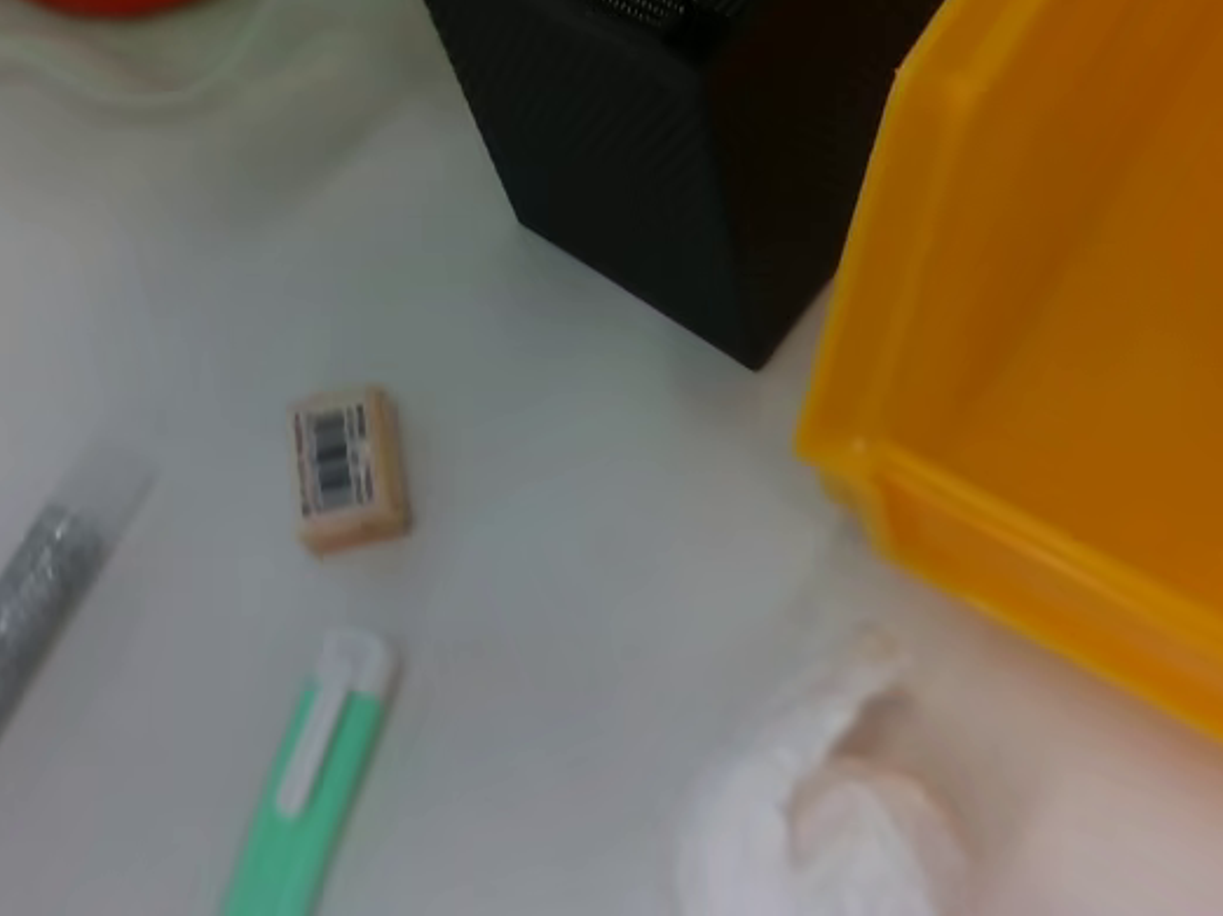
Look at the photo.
<question>What is the true length of the eraser, not its size in pixels?</question>
<answer>3.3 cm</answer>
<question>Determine whether the eraser is wider than 5 cm.</question>
<answer>no</answer>
<question>How far is the eraser from me, looking through this camera?</question>
<answer>30.3 cm</answer>
